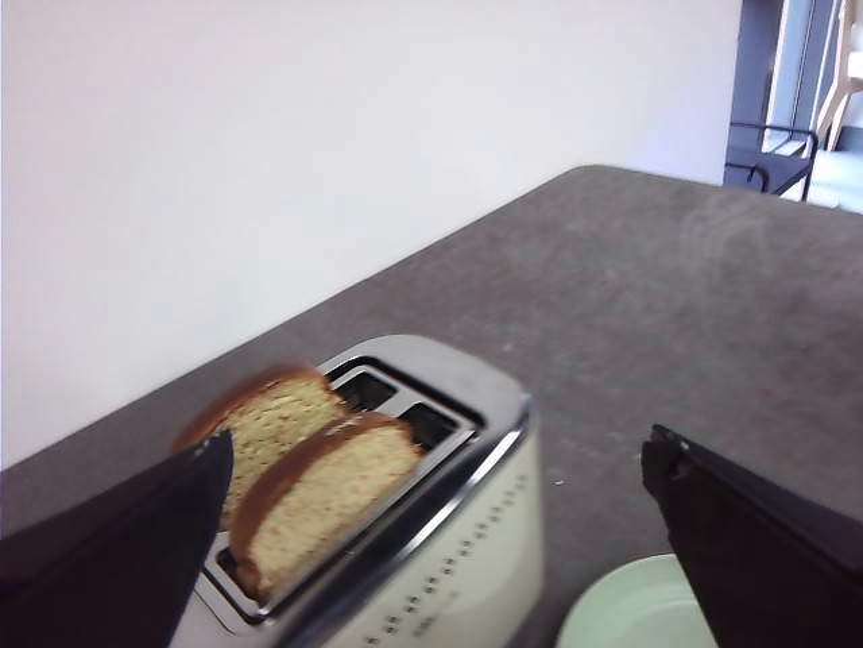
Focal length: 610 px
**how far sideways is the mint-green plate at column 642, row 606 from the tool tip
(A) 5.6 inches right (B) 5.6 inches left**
A

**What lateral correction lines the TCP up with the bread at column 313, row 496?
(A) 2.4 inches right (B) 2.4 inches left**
B

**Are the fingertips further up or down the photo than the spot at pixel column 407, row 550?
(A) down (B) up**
B

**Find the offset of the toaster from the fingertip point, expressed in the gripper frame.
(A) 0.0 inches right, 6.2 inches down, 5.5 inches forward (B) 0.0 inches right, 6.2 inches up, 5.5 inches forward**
A

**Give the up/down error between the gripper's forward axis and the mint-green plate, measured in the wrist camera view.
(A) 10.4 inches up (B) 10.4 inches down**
B

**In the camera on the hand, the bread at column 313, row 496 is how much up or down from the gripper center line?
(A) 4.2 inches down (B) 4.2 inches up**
A

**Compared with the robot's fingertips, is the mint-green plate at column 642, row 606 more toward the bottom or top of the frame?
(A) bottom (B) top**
A

